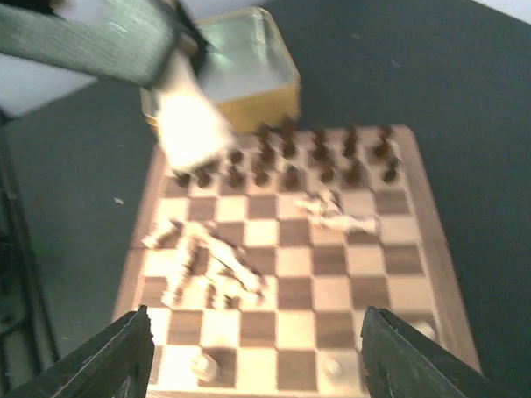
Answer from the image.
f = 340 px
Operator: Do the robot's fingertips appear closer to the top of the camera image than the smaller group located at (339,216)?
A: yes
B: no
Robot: B
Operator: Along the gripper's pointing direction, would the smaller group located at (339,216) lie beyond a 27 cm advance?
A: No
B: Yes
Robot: A
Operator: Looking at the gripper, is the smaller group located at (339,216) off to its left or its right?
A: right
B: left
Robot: A
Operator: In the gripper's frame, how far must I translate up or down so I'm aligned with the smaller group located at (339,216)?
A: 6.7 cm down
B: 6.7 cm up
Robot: A
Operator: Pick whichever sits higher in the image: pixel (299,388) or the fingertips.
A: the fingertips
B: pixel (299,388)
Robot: A
